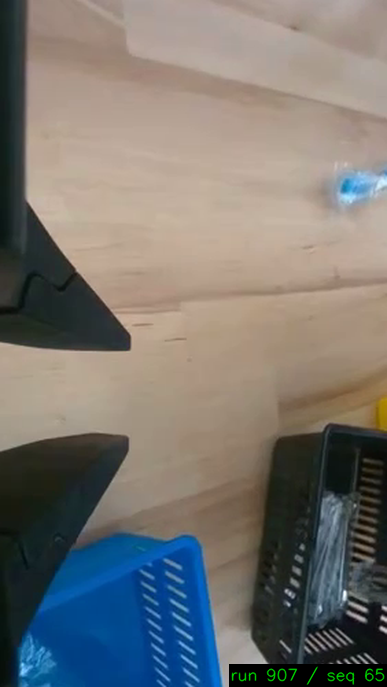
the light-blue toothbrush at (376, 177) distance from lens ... 35cm
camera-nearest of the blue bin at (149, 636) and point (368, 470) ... the blue bin at (149, 636)
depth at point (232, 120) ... 28cm
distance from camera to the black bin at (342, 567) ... 31cm
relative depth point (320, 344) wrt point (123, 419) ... 8cm
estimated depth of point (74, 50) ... 23cm
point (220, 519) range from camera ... 27cm
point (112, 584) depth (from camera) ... 23cm
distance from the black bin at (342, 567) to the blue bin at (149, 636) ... 15cm
